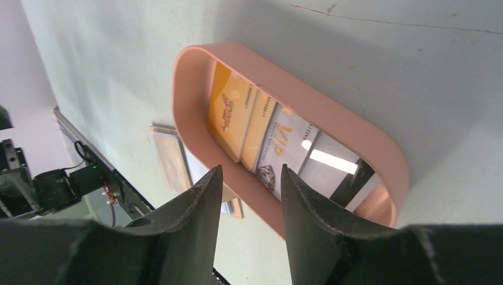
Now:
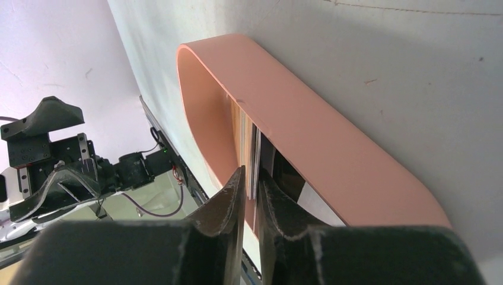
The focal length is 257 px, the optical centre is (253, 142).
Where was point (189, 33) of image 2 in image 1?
[162, 36]
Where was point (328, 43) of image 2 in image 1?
[319, 42]
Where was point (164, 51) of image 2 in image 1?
[117, 54]
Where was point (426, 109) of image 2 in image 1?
[389, 83]
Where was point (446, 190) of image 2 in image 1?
[401, 135]
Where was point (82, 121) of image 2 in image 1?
[10, 125]
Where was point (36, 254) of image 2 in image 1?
on the gripper
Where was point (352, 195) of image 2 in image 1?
[355, 137]
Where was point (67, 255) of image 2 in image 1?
on the gripper
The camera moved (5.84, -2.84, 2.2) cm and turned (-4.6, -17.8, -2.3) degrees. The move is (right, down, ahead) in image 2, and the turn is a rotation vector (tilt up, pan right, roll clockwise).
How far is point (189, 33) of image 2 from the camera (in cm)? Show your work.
In image 1: (162, 36)
Lens distortion: small
With the camera's turn undone = (162, 36) rotated by (4.6, 17.8, 2.3) degrees = (248, 16)
Parallax in x = 248 - 189 = 59 px
Pixels from centre = 248 - 253 = -5 px
Depth = (focal length * move right - pixels from centre * move ahead) / parallax = (257 * 5.84 - (-5) * 2.2) / 59 = (1500.88 - (-11)) / 59 = 1511.88 / 59 = 25.6 cm
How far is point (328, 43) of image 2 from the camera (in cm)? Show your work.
In image 1: (319, 42)
Lens distortion: small
With the camera's turn undone = (319, 42) rotated by (4.6, 17.8, 2.3) degrees = (425, 5)
Parallax in x = 425 - 328 = 97 px
Pixels from centre = 425 - 253 = 172 px
Depth = (focal length * move right - pixels from centre * move ahead) / parallax = (257 * 5.84 - 172 * 2.2) / 97 = (1500.88 - 378.4) / 97 = 1122.48 / 97 = 11.6 cm
